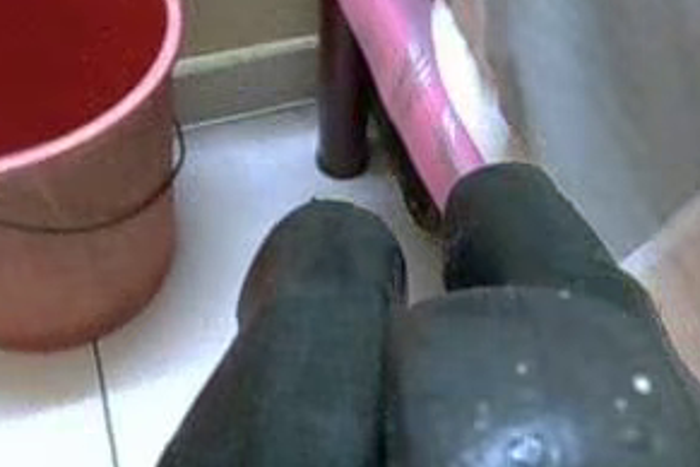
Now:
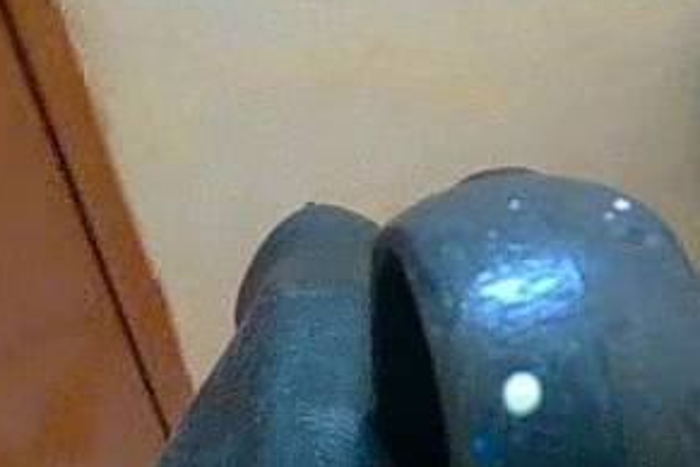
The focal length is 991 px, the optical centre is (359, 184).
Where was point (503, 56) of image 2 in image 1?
out of view
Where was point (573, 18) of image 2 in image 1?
out of view
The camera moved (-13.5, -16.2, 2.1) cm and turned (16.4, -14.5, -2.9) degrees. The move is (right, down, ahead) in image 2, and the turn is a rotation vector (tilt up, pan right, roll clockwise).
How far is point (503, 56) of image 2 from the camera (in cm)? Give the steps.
In image 1: out of view, so can't triangulate
Estimated depth ~ 65.3 cm
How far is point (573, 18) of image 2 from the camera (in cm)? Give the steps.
In image 1: out of view, so can't triangulate
Estimated depth ~ 63.9 cm
